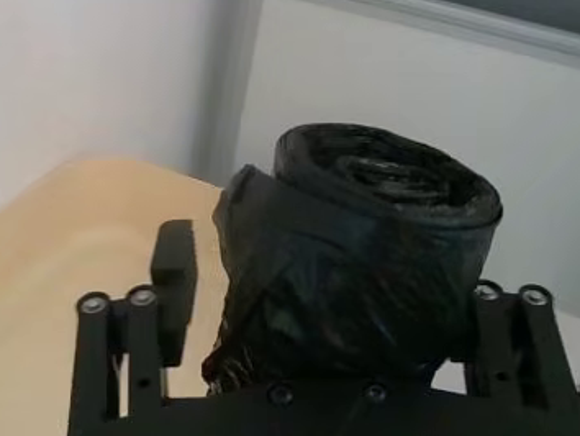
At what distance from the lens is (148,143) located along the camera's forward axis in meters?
0.75

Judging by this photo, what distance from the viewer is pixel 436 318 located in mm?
143

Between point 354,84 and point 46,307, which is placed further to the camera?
point 354,84

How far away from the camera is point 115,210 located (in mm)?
617

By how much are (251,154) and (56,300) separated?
17.13 inches

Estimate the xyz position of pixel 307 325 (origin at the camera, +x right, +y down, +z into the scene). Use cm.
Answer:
(0.4, 2.3, 14.0)

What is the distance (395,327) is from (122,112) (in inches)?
22.05

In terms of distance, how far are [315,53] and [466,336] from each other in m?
0.73

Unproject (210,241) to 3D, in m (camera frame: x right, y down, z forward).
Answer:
(-0.074, 0.022, 0.604)

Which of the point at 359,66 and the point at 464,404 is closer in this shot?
the point at 464,404

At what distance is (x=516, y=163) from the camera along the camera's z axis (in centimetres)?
86.9

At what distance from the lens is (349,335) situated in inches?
5.54

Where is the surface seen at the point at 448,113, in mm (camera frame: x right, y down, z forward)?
(211, -139, 852)

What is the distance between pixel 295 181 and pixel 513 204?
817 millimetres

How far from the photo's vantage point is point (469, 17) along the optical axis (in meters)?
0.79

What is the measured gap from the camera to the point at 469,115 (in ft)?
2.79

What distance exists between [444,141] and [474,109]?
0.06 m

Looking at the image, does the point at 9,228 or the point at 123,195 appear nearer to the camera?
the point at 9,228

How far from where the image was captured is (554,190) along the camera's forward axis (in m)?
0.88

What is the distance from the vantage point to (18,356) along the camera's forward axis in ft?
1.58

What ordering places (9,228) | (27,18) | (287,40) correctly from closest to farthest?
(27,18), (9,228), (287,40)

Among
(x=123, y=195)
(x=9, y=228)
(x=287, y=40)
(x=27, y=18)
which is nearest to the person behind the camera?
(x=27, y=18)
